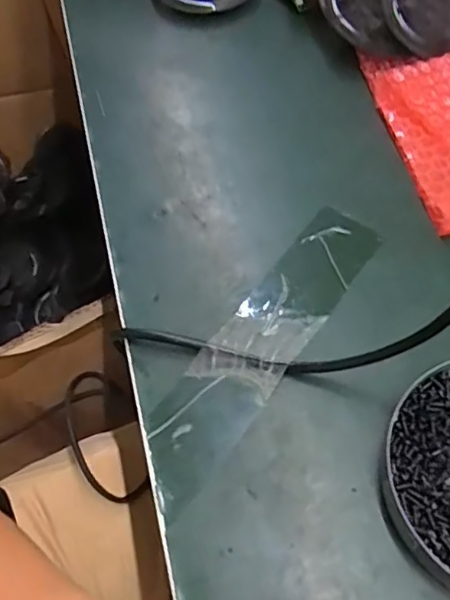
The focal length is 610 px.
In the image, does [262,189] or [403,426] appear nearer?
[403,426]

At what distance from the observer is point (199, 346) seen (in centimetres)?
33.1

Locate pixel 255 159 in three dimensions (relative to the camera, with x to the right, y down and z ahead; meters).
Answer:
(0.020, -0.094, 0.408)

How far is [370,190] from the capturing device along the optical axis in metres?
0.390

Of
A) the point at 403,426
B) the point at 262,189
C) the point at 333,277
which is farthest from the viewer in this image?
the point at 262,189

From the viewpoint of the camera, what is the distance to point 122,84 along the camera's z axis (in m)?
0.468

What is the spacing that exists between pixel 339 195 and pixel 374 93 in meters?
0.094

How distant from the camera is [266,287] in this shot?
0.352 meters

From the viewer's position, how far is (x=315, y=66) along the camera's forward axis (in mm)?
477

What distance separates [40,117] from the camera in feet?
3.363

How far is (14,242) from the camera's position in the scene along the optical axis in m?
0.988

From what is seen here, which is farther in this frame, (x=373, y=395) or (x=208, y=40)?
(x=208, y=40)

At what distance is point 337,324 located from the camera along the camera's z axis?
34.0 centimetres

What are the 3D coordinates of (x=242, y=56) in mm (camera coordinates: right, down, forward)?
(13, -188, 467)

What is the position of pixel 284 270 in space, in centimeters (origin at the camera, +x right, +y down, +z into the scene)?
(3.5, -1.8, 35.9)

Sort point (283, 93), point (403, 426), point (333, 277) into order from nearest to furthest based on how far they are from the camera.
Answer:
point (403, 426), point (333, 277), point (283, 93)

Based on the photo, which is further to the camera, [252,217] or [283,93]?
[283,93]

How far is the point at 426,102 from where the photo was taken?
40.5cm

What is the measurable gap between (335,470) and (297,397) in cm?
4.2

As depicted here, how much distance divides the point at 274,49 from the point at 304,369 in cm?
28.4

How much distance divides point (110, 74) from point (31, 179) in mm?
569

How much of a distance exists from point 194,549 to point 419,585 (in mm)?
101

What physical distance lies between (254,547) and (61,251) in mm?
787
